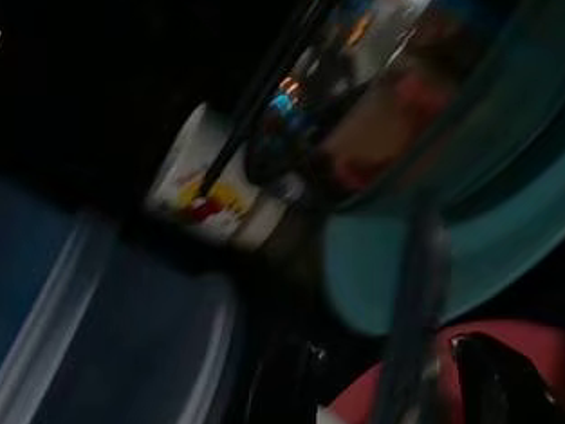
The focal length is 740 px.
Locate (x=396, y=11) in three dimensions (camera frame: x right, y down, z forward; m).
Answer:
(0.049, -0.086, 0.316)

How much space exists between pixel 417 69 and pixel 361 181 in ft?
0.145

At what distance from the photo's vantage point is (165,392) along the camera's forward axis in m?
0.459

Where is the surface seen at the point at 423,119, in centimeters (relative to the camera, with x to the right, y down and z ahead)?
(4.3, -2.8, 21.9)

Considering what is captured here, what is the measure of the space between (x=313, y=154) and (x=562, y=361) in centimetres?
10.5

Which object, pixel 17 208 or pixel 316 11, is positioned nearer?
pixel 316 11

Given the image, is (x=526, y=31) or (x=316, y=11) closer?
(x=526, y=31)

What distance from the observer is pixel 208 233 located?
0.518 meters

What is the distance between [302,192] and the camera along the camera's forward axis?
25.6cm

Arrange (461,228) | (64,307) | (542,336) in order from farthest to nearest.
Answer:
1. (64,307)
2. (461,228)
3. (542,336)

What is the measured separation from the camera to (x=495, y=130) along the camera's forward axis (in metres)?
0.226

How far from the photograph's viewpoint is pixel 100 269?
439mm

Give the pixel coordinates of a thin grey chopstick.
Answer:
(390, 401)

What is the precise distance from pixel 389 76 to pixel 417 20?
1.8cm

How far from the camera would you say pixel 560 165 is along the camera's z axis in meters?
0.226

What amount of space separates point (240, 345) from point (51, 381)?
115mm

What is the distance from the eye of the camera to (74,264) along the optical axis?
1.402 ft

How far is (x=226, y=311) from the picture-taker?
0.479 m
